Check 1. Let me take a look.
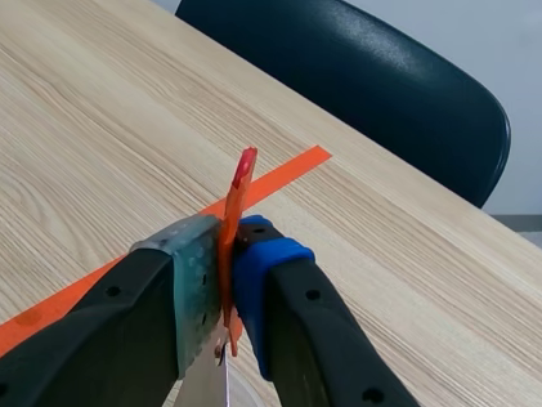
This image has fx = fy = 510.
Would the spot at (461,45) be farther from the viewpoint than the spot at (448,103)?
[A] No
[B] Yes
B

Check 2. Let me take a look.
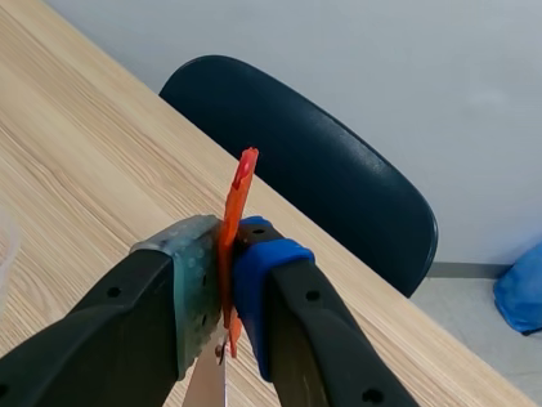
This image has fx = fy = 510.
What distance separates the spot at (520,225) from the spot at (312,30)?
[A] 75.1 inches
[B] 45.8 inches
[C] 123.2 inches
B

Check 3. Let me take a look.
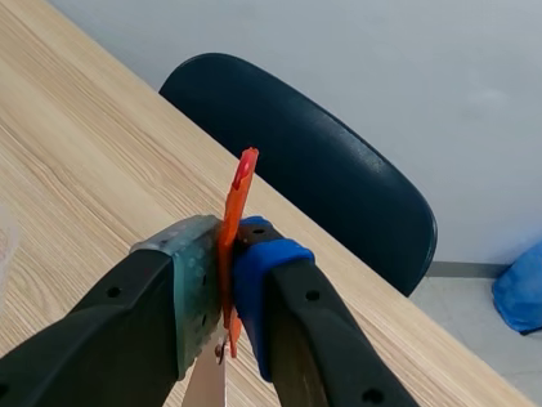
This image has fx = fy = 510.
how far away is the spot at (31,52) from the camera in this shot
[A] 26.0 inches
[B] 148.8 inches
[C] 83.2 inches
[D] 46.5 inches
A

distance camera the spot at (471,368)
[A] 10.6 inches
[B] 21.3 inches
B

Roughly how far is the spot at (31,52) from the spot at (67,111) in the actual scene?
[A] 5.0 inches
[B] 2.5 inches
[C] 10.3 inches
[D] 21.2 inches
A

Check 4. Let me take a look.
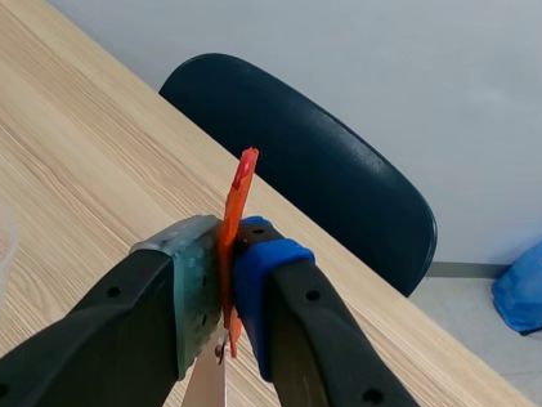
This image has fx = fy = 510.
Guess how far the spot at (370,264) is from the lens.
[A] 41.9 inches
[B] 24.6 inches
B

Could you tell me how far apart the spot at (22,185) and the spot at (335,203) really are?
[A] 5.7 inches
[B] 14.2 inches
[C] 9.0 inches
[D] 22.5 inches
B

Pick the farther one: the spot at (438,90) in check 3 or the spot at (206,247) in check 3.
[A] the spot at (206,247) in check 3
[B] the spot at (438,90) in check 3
B

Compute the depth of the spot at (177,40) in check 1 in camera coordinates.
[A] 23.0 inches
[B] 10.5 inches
A

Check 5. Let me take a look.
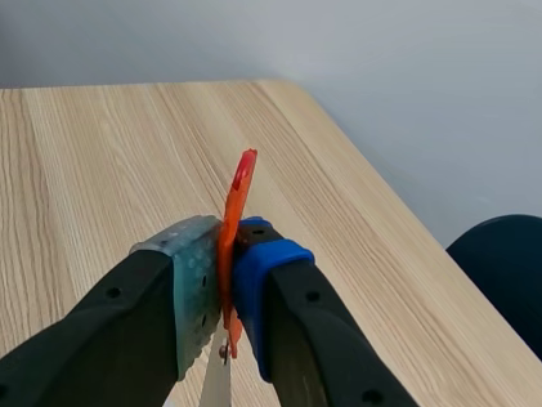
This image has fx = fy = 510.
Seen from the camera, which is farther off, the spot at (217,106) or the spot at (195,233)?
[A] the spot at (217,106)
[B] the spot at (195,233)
A

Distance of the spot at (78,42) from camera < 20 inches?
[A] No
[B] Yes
A

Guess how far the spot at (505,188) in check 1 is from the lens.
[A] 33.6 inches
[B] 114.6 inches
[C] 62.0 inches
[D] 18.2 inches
C

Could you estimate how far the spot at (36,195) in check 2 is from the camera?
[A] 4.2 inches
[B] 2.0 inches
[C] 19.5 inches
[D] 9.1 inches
C

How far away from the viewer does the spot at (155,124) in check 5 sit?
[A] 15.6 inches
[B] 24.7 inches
B

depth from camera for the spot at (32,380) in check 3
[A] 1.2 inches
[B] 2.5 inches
B

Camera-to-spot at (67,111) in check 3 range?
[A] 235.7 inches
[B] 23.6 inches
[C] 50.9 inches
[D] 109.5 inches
B

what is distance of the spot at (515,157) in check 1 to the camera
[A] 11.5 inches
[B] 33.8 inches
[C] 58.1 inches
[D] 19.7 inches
C

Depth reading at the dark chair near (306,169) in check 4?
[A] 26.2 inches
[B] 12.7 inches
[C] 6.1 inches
A

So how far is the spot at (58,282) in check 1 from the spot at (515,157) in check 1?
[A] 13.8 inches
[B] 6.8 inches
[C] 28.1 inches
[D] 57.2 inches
D

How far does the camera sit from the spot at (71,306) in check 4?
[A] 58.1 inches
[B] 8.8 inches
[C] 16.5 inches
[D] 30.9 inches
C

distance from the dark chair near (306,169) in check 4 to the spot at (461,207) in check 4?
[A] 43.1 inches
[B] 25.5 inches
A

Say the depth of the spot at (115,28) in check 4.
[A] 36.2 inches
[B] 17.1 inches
A

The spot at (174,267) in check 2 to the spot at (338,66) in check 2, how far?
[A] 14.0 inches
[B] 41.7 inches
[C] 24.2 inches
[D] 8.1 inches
B

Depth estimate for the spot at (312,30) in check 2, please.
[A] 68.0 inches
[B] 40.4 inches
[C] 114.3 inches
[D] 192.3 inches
B

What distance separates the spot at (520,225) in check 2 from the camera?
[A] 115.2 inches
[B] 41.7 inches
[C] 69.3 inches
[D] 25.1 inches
C

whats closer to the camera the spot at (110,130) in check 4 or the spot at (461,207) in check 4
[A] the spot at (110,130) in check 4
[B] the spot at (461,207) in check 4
A

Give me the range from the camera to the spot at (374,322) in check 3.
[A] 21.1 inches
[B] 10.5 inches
A

